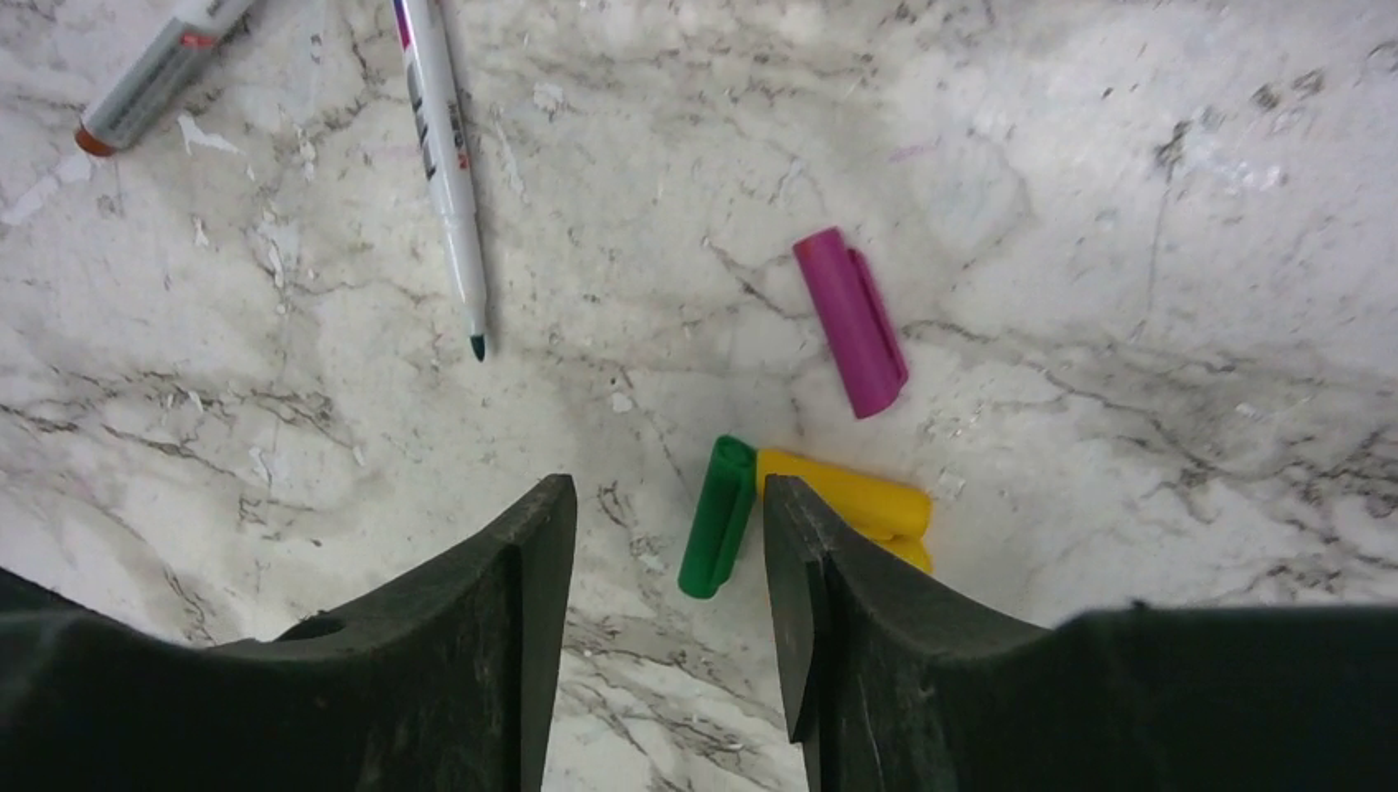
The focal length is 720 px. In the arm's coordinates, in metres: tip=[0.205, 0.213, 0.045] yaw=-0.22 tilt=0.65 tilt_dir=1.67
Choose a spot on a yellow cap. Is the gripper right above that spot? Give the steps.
Yellow cap: pixel (844, 490)
Spot straight below the gripper: (705, 440)
Gap right in the picture ≈ 0.035 m
Gap up in the picture ≈ -0.008 m
Picture right, in the arm's axes = (cos(yaw), sin(yaw)) = (cos(-0.22), sin(-0.22)) = (0.976, -0.218)
Picture up, in the arm's axes = (-sin(yaw), cos(yaw)) = (0.218, 0.976)
Move = gap right × picture right + gap up × picture up = 0.035 × (0.976, -0.218) + (-0.008) × (0.218, 0.976) = (0.032, -0.015) m
Goal = tip + move = (0.205, 0.213) + (0.032, -0.015) = (0.237, 0.198) m
Distance to move = √(0.032² + (-0.015)²) = 0.035 m
Lined up (within 0.02 m)? 0.035 ≥ 0.02, so no
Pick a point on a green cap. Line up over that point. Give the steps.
Green cap: pixel (717, 515)
Spot straight below the gripper: (705, 440)
Gap right in the picture ≈ 0.005 m
Gap up in the picture ≈ -0.016 m
Picture right, in the arm's axes = (cos(yaw), sin(yaw)) = (cos(-0.22), sin(-0.22)) = (0.976, -0.218)
Picture up, in the arm's axes = (-sin(yaw), cos(yaw)) = (0.218, 0.976)
Move = gap right × picture right + gap up × picture up = 0.005 × (0.976, -0.218) + (-0.016) × (0.218, 0.976) = (0.001, -0.017) m
Goal = tip + move = (0.205, 0.213) + (0.001, -0.017) = (0.206, 0.196) m
Distance to move = √(0.001² + (-0.017)²) = 0.017 m
Lined up to begin with (within 0.02 m)? 0.017 < 0.02, so yes
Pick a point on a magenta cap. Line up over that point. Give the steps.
Magenta cap: pixel (849, 319)
Spot straight below the gripper: (705, 440)
Gap right in the picture ≈ 0.034 m
Gap up in the picture ≈ 0.033 m
Picture right, in the arm's axes = (cos(yaw), sin(yaw)) = (cos(-0.22), sin(-0.22)) = (0.976, -0.218)
Picture up, in the arm's axes = (-sin(yaw), cos(yaw)) = (0.218, 0.976)
Move = gap right × picture right + gap up × picture up = 0.034 × (0.976, -0.218) + 0.033 × (0.218, 0.976) = (0.040, 0.025) m
Goal = tip + move = (0.205, 0.213) + (0.040, 0.025) = (0.245, 0.238) m
Distance to move = √(0.040² + 0.025²) = 0.047 m
Lined up to begin with (within 0.02 m)? 0.047 ≥ 0.02, so no
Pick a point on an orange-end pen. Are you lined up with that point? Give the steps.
Orange-end pen: pixel (157, 80)
Spot straight below the gripper: (705, 440)
Gap right in the picture ≈ -0.144 m
Gap up in the picture ≈ 0.089 m
Picture right, in the arm's axes = (cos(yaw), sin(yaw)) = (cos(-0.22), sin(-0.22)) = (0.976, -0.218)
Picture up, in the arm's axes = (-sin(yaw), cos(yaw)) = (0.218, 0.976)
Move = gap right × picture right + gap up × picture up = -0.144 × (0.976, -0.218) + 0.089 × (0.218, 0.976) = (-0.121, 0.118) m
Goal = tip + move = (0.205, 0.213) + (-0.121, 0.118) = (0.084, 0.331) m
Distance to move = √((-0.121)² + 0.118²) = 0.169 m
Lined up (within 0.02 m)? 0.169 ≥ 0.02, so no
